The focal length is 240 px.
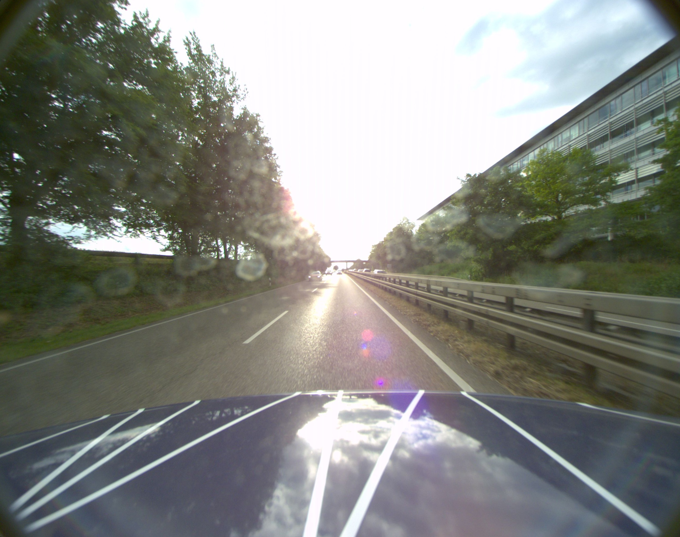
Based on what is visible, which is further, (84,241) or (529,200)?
(529,200)

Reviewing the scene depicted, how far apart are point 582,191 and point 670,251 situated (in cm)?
810

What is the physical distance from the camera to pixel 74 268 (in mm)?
9859

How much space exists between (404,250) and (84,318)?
5478 centimetres

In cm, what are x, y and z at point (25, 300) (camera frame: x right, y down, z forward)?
(-1041, 97, 786)

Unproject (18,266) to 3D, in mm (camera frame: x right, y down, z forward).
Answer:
(-11379, -155, 8423)

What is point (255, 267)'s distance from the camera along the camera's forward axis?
3330cm

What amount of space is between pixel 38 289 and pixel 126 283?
3.87 m

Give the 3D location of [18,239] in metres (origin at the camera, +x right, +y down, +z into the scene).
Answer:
(-10.62, -1.03, 7.86)

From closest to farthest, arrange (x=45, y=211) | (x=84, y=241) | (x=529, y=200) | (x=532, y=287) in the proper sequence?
1. (x=45, y=211)
2. (x=84, y=241)
3. (x=532, y=287)
4. (x=529, y=200)

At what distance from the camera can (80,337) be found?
6819 mm

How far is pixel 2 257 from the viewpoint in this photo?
7461mm

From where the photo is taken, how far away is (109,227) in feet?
38.3

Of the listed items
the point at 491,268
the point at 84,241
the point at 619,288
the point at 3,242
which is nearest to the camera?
the point at 3,242

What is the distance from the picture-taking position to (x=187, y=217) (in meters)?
14.0

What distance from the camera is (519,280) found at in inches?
825

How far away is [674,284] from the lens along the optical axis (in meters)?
11.1

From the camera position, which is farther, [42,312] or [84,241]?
[84,241]

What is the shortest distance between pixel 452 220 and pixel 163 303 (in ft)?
89.7

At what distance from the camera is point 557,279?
17519mm

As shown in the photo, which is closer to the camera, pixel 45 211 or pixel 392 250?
pixel 45 211

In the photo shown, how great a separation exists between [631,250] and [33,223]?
38.5 m

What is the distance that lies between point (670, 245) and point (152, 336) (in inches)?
1284
